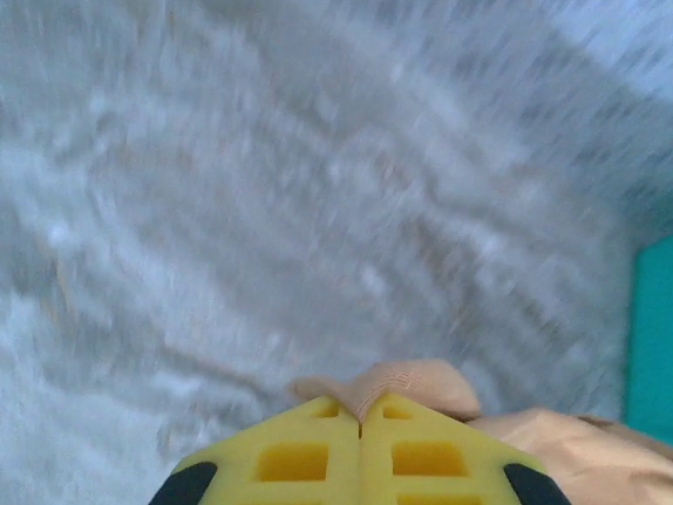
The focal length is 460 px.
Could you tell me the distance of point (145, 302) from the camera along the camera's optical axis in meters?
0.34

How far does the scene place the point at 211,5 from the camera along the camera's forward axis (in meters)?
0.42

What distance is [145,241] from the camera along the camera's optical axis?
1.163ft

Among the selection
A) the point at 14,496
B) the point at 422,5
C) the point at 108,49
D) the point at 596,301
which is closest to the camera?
the point at 14,496

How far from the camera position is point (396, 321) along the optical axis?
0.45 metres

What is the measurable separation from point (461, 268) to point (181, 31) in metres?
0.36

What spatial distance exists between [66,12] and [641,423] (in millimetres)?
739

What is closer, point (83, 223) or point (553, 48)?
point (83, 223)

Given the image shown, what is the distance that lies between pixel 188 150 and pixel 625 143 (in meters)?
0.54

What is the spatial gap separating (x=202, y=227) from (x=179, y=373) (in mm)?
114

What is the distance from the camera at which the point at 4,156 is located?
321 mm

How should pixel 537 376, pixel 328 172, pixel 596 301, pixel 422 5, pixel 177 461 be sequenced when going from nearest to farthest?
pixel 177 461 < pixel 328 172 < pixel 422 5 < pixel 537 376 < pixel 596 301

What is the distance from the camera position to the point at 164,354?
34.5 cm

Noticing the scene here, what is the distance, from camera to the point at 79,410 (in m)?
0.31

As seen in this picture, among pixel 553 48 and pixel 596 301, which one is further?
pixel 596 301

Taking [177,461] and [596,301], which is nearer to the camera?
[177,461]

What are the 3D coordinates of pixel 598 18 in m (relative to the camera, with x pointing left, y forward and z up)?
(-0.260, 0.439, 0.233)

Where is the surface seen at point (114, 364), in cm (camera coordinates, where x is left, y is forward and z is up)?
(15.6, 32.8, -7.9)

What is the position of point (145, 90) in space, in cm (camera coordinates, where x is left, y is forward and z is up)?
(15.6, 37.7, 13.3)

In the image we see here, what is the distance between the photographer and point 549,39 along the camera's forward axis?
474 mm

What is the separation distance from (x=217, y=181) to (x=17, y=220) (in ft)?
0.47

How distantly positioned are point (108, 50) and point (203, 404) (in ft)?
0.95

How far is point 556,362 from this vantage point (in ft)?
1.80
